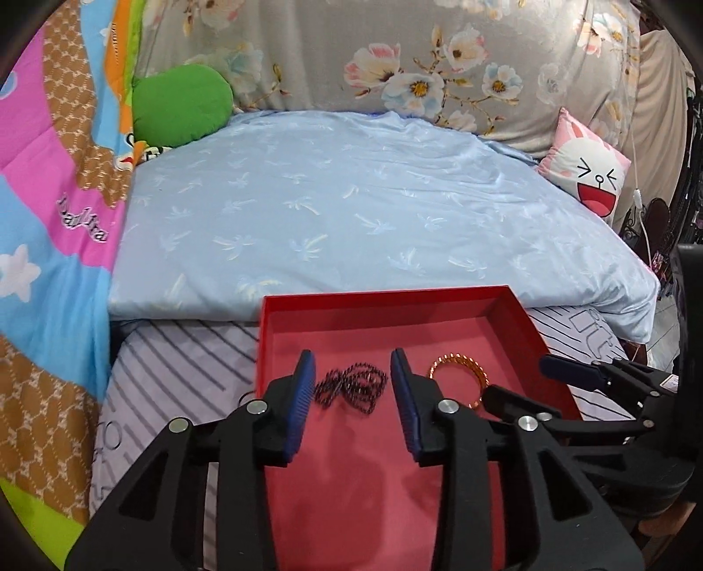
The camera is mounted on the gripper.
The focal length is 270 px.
farther from lens, the surface at (x=523, y=135) or the surface at (x=270, y=198): surface at (x=523, y=135)
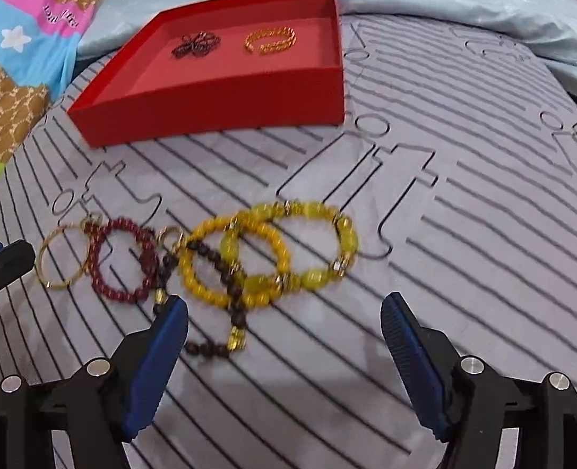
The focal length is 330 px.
farther from lens, the surface at (x=526, y=366) or the surface at (x=354, y=170): surface at (x=354, y=170)
